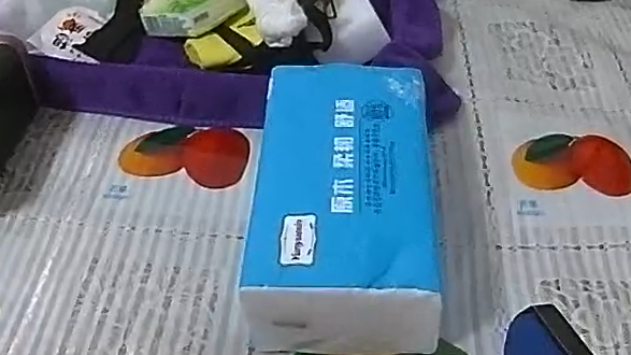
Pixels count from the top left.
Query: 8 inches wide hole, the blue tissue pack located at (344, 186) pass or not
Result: Yes
